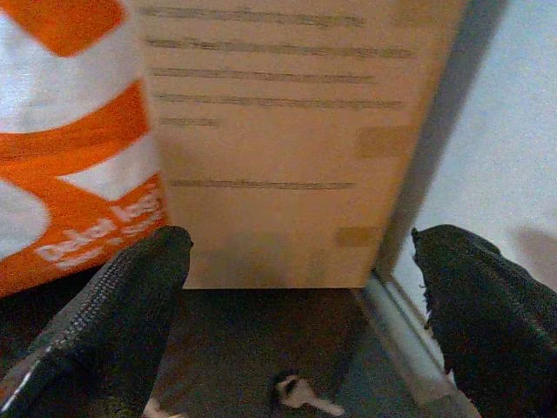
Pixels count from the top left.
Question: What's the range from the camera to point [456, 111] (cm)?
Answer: 25.7cm.

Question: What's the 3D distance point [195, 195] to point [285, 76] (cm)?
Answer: 10.4cm or so.

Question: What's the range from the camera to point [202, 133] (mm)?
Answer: About 215mm.

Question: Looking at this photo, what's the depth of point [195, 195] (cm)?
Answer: Close to 24.7cm.

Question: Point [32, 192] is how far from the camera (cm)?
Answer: 23.3cm, roughly.

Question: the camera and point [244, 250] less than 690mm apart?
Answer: Yes.

